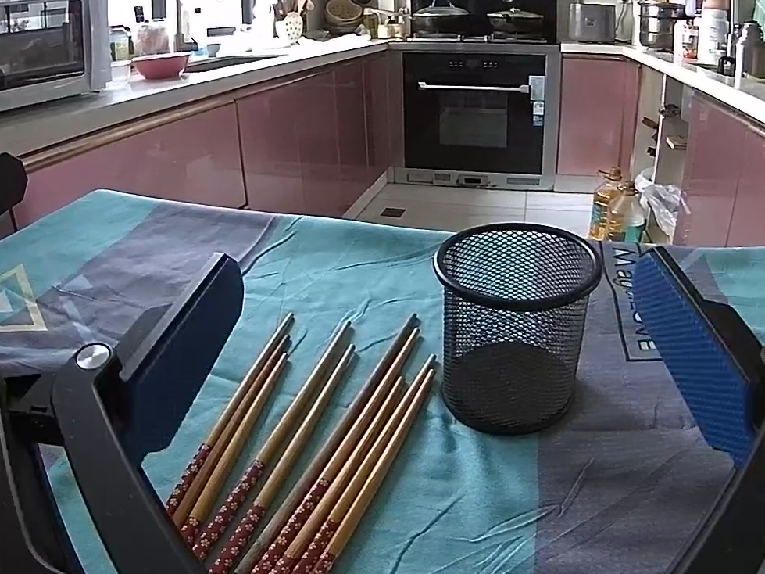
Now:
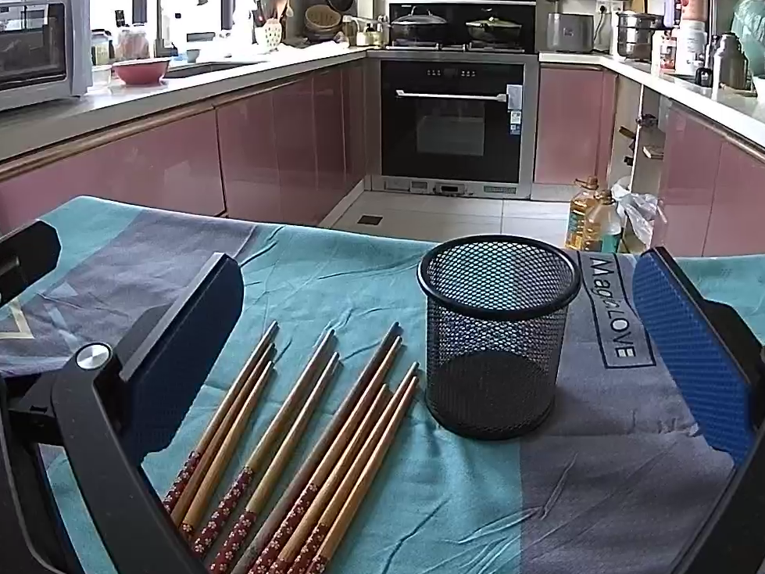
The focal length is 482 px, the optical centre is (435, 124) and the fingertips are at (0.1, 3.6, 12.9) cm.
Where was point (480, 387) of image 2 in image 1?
[499, 380]
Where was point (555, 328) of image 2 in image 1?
[576, 319]
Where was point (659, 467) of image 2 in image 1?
[682, 464]
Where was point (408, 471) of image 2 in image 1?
[422, 467]
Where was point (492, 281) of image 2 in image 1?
[511, 271]
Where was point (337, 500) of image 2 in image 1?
[348, 495]
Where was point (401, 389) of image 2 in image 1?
[417, 382]
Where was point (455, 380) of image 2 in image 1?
[472, 372]
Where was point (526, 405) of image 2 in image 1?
[545, 398]
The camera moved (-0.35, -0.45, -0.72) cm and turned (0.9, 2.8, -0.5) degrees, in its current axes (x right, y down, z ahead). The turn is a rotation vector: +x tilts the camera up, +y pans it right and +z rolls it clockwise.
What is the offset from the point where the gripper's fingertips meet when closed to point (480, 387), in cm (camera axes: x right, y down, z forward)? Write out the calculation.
In image 1: (499, 380)
Lens distortion: too large to triangulate
Depth ≈ 22.7 cm
Right of the camera ≈ 2.4 cm
Down from the camera ≈ 13.9 cm
Offset = (right, down, depth) − fingertips = (2.4, 13.9, 22.7) − (0.1, 3.6, 12.9) = (2.3, 10.3, 9.8) cm
Between the fingers? no
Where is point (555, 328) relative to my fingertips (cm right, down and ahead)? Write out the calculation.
In image 1: (576, 319)
Lens distortion: too large to triangulate
Depth ≈ 22.7 cm
Right of the camera ≈ 6.2 cm
Down from the camera ≈ 10.6 cm
Offset = (right, down, depth) − fingertips = (6.2, 10.6, 22.7) − (0.1, 3.6, 12.9) = (6.1, 7.0, 9.8) cm
Between the fingers? no
